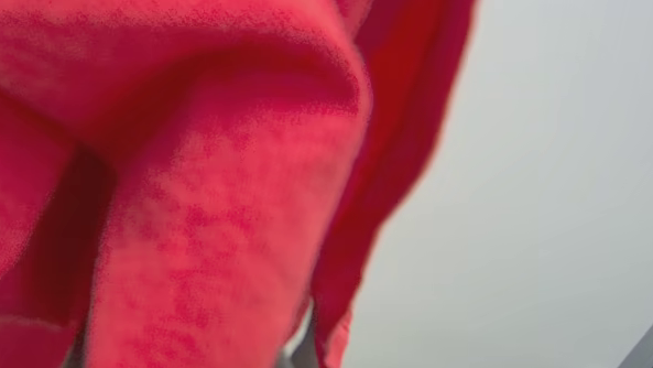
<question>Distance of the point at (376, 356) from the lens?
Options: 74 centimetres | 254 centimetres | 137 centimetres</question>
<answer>74 centimetres</answer>
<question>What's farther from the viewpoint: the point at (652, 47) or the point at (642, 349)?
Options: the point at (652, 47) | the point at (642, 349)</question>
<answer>the point at (642, 349)</answer>
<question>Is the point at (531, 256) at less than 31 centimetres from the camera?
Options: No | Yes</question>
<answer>No</answer>
